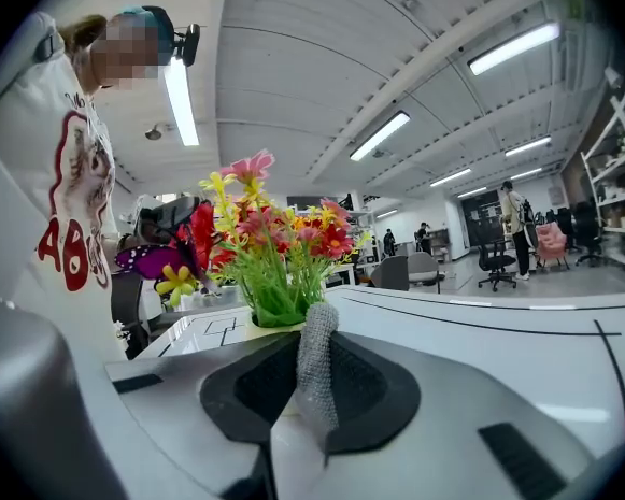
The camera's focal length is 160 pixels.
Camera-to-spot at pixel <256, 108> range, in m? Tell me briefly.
Roughly 1.69 m.
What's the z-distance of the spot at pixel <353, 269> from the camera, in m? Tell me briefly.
About 2.70 m.
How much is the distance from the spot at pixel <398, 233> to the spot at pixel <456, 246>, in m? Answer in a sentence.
It comes to 2.09 m.
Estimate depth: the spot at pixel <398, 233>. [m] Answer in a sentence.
The depth is 4.70 m.
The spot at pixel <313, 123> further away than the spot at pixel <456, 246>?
No.
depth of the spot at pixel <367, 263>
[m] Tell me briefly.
Estimated at 3.85 m.
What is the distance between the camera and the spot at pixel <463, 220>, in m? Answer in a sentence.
That's 4.39 m.
